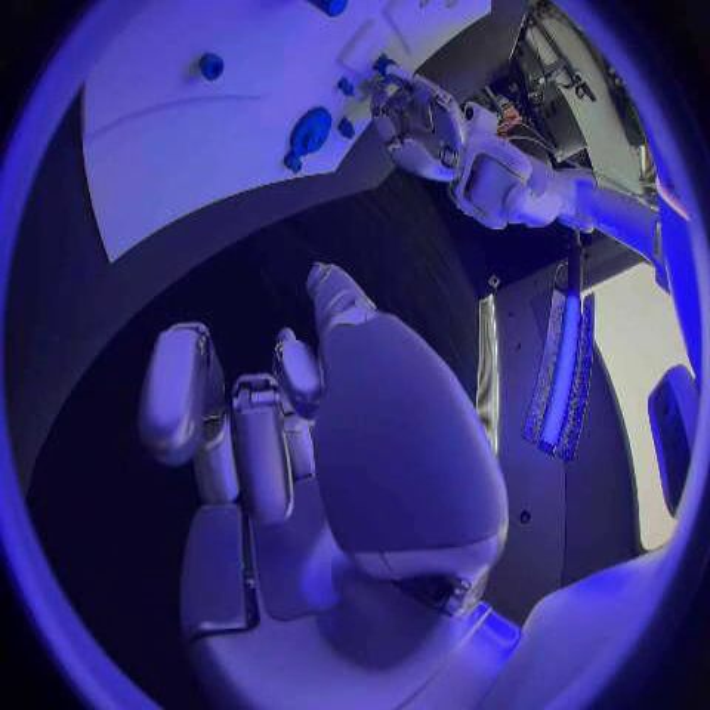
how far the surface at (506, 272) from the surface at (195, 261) 3529 mm
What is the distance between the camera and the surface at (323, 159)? 282 mm
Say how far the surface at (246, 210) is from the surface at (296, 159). 102 mm
